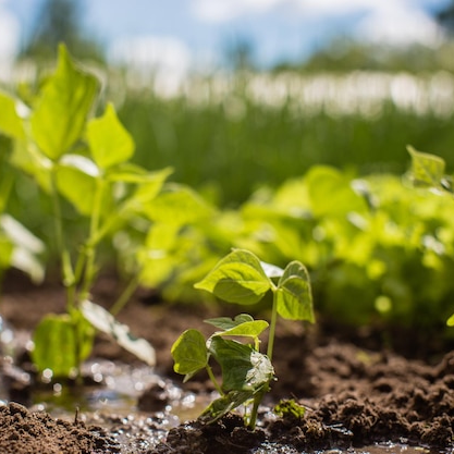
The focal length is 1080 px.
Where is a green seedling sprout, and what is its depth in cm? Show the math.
Pixel: (68, 183)
Endpoints: (61, 46), (77, 376)
Span in pixels = sqrt((77 - 61)**2 + (376 - 46)**2) = 330 px
Real span ~ 25.3 cm
Distance from the camera = focal length * real span / span in pixels = 1080 * 25.3 / 330 = 82.8 cm
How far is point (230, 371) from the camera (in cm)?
64.5
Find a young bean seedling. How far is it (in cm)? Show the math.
Pixel: (237, 354)
Endpoints: (205, 421), (270, 265)
Span in pixels = sqrt((270 - 205)**2 + (421 - 265)**2) = 169 px
Real span ~ 10.3 cm
Distance from the camera = focal length * real span / span in pixels = 1080 * 10.3 / 169 = 65.8 cm
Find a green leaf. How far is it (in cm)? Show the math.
Pixel: (63, 107)
Endpoints: (49, 158), (64, 46)
Span in pixels = sqrt((64 - 49)**2 + (158 - 46)**2) = 113 px
Real span ~ 8.0 cm
Distance from the camera = focal length * real span / span in pixels = 1080 * 8.0 / 113 = 76.5 cm
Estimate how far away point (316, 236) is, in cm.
100.3
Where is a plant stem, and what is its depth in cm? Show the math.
Pixel: (61, 241)
Endpoints: (50, 170), (72, 307)
Span in pixels = sqrt((72 - 50)**2 + (307 - 170)**2) = 139 px
Real span ~ 10.7 cm
Distance from the camera = focal length * real span / span in pixels = 1080 * 10.7 / 139 = 83.1 cm
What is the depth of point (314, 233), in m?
0.990
